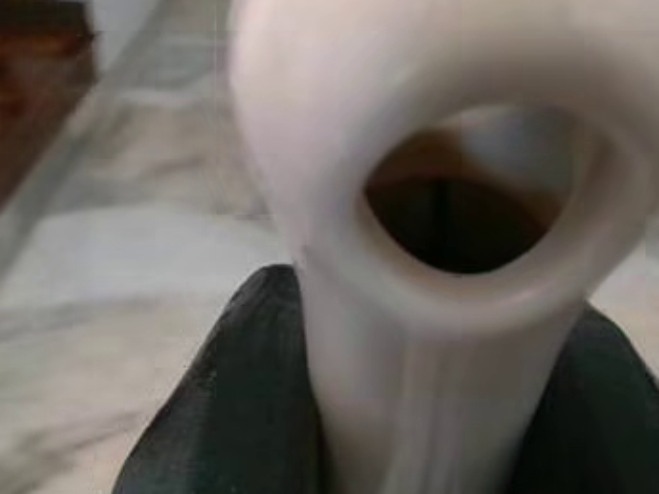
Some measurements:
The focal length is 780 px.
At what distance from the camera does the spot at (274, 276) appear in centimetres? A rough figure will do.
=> 8 centimeters
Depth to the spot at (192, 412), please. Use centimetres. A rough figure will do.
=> 7 centimeters
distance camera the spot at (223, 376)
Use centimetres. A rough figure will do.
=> 7 centimeters
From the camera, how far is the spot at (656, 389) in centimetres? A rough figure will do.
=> 7 centimeters
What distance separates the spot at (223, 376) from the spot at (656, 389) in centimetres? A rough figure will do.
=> 4 centimeters
